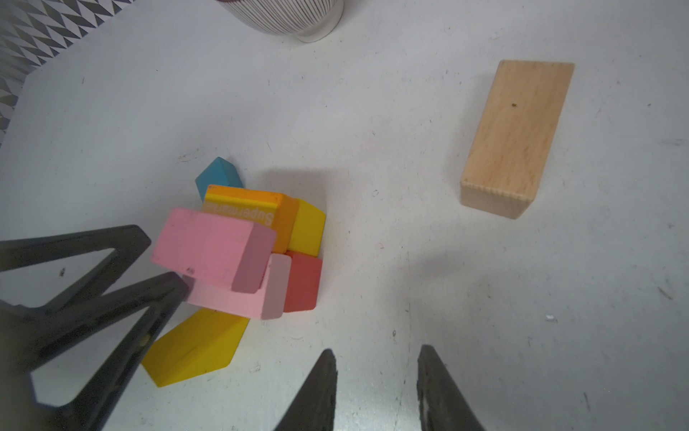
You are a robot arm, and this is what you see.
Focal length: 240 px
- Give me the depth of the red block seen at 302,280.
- approximately 0.137 meters
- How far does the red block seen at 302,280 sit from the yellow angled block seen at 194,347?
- approximately 0.078 meters
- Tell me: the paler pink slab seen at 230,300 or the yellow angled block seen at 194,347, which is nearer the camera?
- the paler pink slab
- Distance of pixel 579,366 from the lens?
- approximately 0.102 meters
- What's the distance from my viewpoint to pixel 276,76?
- approximately 0.207 meters
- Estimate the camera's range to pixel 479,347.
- approximately 0.115 meters
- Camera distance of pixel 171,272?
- approximately 0.121 meters
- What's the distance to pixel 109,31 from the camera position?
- approximately 0.359 meters
